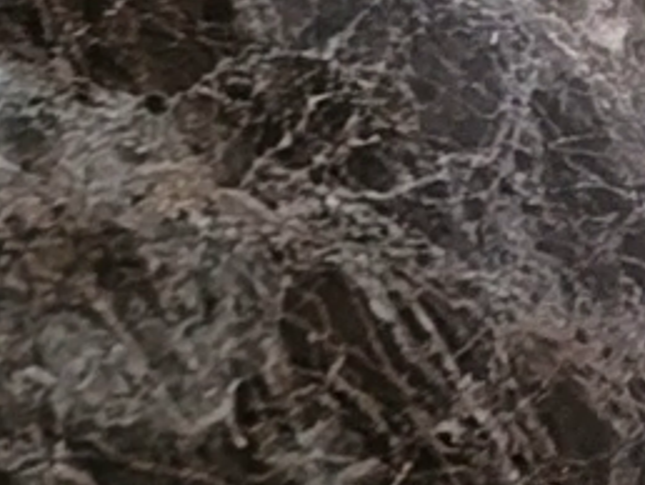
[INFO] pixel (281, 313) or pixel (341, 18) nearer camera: pixel (281, 313)
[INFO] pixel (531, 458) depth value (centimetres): 12
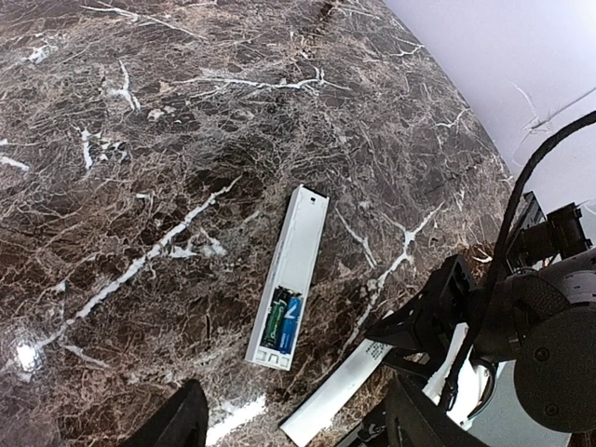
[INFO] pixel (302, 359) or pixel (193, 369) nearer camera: pixel (193, 369)
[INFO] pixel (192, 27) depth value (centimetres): 32
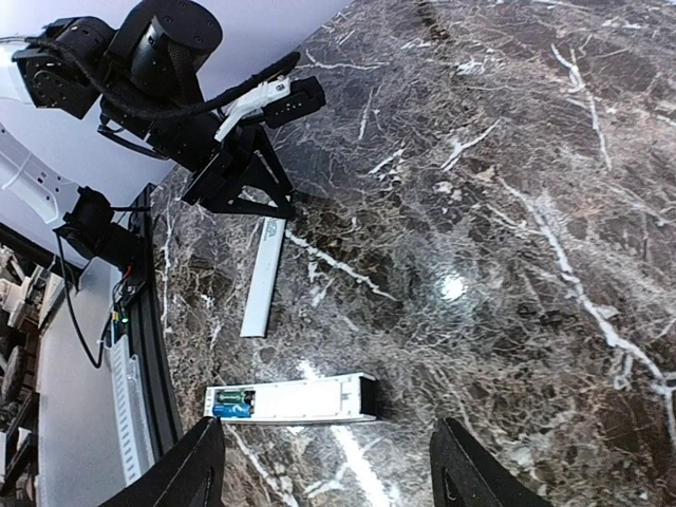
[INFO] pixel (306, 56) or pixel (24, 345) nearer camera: pixel (306, 56)
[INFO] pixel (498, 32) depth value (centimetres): 33
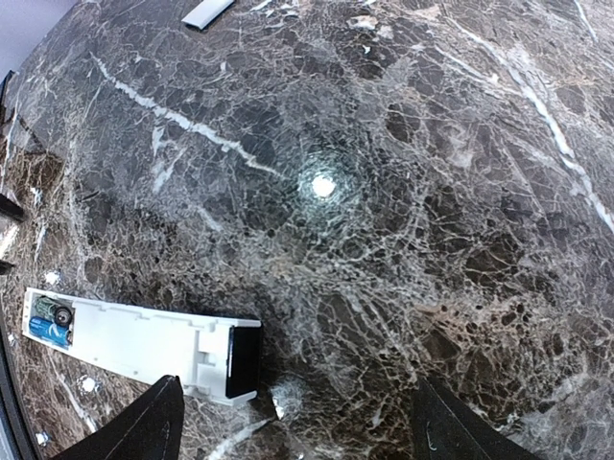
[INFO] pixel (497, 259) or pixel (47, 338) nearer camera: pixel (497, 259)
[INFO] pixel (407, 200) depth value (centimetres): 12
